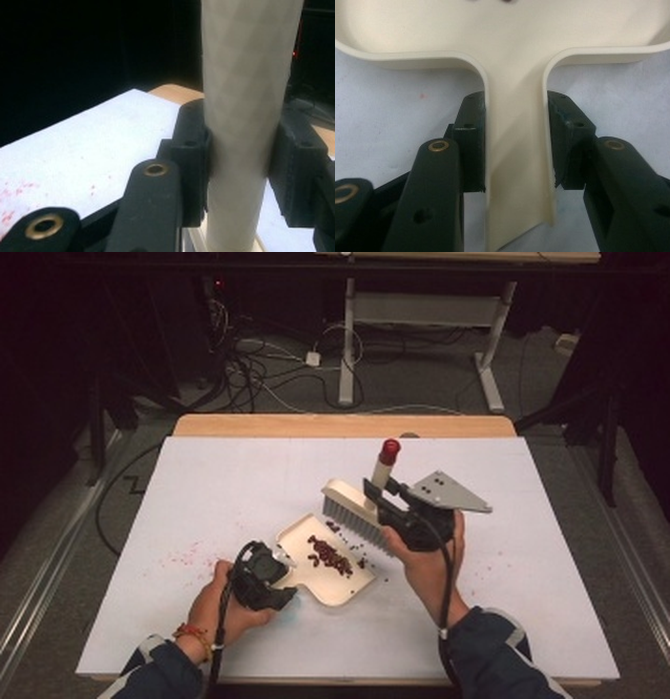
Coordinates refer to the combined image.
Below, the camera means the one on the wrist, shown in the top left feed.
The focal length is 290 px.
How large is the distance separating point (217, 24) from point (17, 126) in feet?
4.03

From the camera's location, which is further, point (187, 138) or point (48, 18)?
point (48, 18)

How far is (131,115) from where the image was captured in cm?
53.3

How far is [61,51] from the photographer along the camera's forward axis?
1.20m

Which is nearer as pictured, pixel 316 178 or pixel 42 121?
pixel 316 178

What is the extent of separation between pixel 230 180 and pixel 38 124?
124.2 cm

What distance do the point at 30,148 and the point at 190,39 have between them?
1.19 meters

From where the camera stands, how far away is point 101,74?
4.476ft

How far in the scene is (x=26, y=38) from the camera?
110.0 centimetres

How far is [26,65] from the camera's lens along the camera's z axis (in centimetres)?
112.6

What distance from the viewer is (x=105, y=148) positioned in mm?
449

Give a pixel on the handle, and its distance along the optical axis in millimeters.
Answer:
(250, 89), 71 millimeters

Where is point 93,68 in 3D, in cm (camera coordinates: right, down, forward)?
(-31.4, -25.3, 132.4)

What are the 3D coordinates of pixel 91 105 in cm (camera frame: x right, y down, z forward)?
(-33.0, -9.2, 137.7)

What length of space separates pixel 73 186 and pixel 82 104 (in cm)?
100.4

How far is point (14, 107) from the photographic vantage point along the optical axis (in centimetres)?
113.8

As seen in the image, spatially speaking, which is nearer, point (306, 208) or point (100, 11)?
point (306, 208)

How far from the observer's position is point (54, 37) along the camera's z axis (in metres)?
1.17
